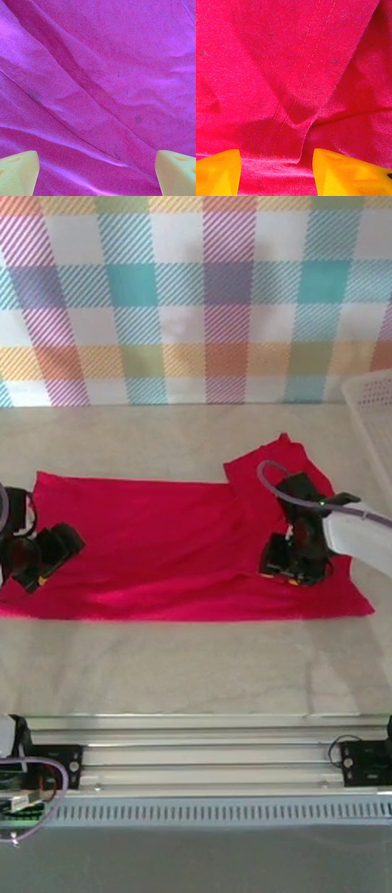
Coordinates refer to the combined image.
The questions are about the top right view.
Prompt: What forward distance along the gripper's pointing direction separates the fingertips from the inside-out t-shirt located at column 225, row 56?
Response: about 1.9 centimetres

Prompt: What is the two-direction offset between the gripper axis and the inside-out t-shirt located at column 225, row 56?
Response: left 2.7 centimetres, up 5.2 centimetres

